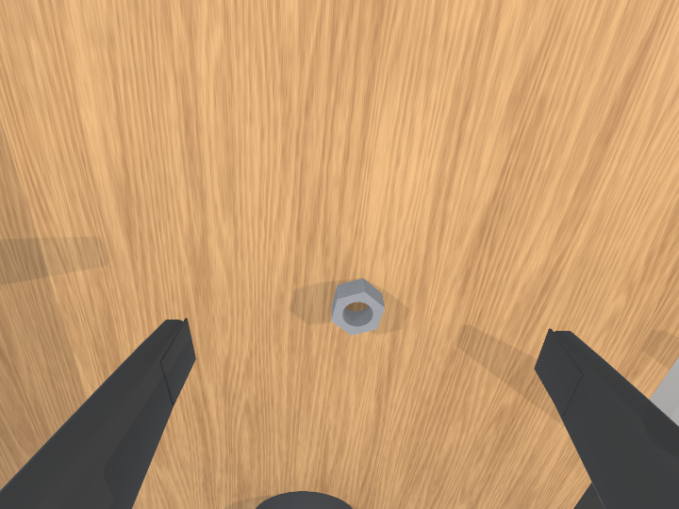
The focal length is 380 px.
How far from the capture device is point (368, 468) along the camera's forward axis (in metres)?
0.292

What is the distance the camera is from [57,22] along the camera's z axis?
15.2 centimetres

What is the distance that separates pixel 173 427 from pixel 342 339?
0.465 ft

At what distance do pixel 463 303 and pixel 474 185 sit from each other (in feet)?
0.230

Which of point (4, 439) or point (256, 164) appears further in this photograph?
point (4, 439)

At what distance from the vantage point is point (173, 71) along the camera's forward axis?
161mm

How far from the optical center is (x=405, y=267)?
8.14 inches

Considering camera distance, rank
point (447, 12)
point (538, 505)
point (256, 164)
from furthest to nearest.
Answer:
1. point (538, 505)
2. point (256, 164)
3. point (447, 12)

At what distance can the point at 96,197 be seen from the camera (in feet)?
0.614

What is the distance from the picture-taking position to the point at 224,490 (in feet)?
0.998

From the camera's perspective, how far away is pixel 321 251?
0.202 m

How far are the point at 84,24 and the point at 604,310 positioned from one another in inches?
11.41

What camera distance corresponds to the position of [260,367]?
0.791 feet

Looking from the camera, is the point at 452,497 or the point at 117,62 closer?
the point at 117,62

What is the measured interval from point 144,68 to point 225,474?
28.0cm

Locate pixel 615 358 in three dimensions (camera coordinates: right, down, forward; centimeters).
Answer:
(17.1, 6.5, 23.9)

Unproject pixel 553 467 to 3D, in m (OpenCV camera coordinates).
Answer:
(0.162, 0.162, 0.292)

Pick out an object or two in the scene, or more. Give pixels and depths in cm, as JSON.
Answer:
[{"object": "nut", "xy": [361, 317], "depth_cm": 21.5}]
